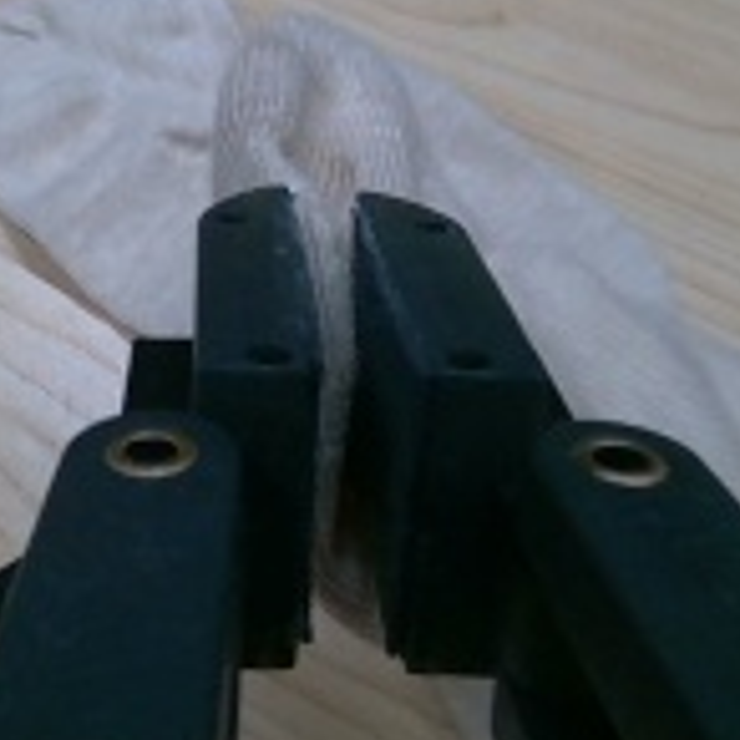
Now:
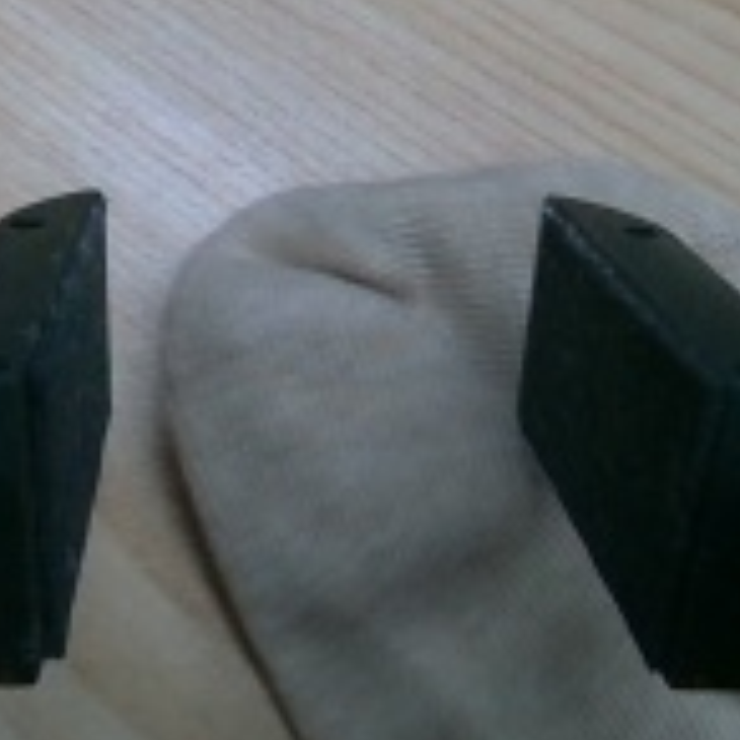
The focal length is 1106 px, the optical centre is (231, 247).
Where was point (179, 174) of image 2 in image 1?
out of view
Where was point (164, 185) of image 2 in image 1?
out of view
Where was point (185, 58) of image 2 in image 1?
out of view
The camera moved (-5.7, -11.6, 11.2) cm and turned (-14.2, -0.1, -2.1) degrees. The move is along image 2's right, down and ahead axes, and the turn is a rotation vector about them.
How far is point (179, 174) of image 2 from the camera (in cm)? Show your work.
In image 1: out of view, so can't triangulate
Depth ≈ 13.2 cm
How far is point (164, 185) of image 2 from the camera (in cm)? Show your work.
In image 1: out of view, so can't triangulate
Depth ≈ 13.1 cm
